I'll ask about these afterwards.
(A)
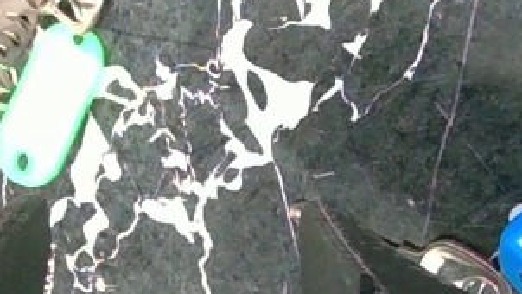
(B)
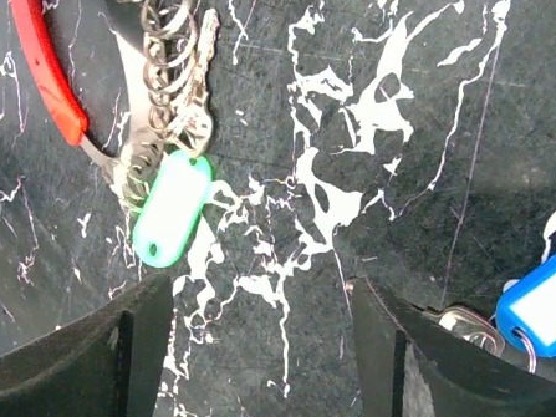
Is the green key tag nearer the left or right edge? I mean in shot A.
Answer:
left
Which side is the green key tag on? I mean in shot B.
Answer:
left
